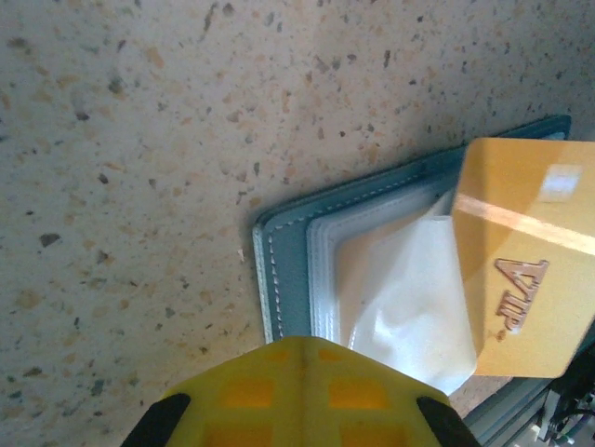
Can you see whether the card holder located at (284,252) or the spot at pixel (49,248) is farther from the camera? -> card holder located at (284,252)
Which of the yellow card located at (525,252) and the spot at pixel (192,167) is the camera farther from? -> yellow card located at (525,252)
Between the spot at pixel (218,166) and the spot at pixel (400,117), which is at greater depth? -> spot at pixel (400,117)
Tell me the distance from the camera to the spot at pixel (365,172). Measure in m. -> 0.102
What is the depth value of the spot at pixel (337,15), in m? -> 0.081
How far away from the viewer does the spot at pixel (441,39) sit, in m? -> 0.103
